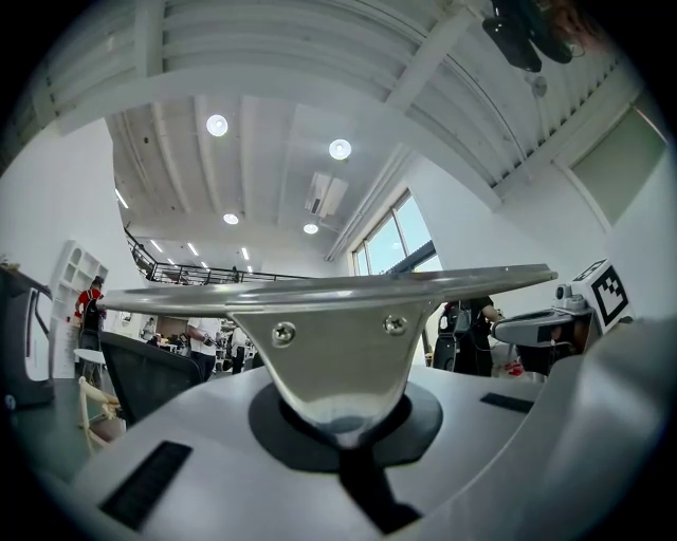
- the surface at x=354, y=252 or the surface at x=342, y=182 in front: the surface at x=342, y=182
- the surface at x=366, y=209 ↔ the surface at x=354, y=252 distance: 1.81 m
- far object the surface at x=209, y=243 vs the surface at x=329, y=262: the surface at x=329, y=262
